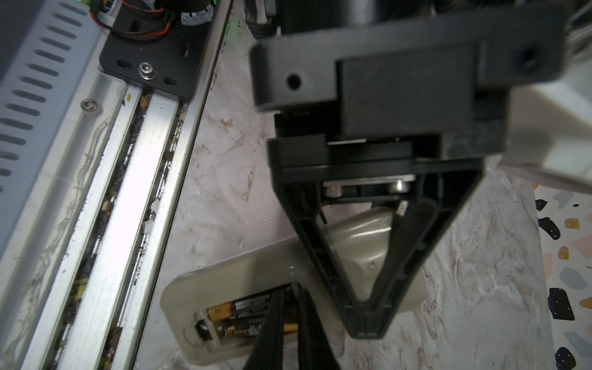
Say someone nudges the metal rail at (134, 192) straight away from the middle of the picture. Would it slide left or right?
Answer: Left.
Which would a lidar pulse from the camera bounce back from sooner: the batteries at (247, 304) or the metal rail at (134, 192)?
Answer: The batteries.
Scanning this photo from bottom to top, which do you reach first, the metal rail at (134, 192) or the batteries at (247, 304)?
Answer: The batteries.
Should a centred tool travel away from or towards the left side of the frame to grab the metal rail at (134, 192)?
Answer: Towards.
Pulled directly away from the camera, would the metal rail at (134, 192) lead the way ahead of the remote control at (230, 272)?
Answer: Yes.
